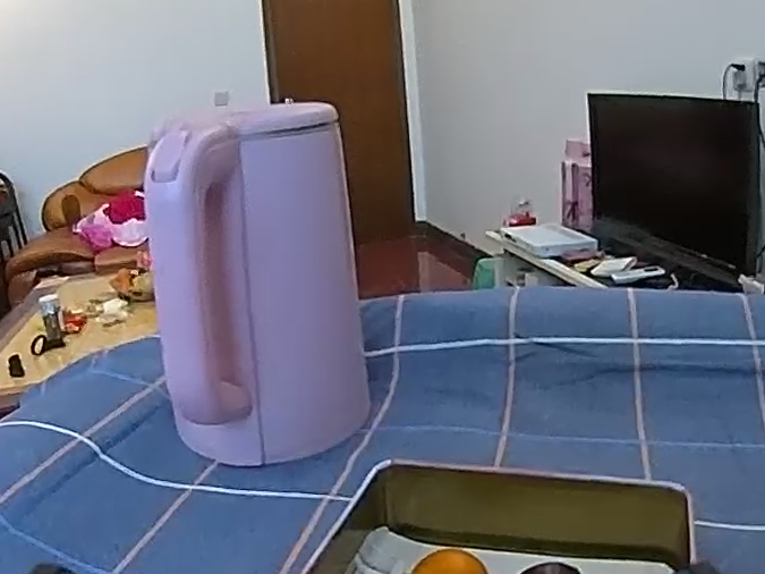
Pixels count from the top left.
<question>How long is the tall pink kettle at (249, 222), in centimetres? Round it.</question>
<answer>I'd say 21 cm.</answer>
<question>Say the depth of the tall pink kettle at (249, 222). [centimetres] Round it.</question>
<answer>38 cm.</answer>
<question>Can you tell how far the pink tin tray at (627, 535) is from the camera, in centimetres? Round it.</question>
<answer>Estimated at 31 cm.</answer>
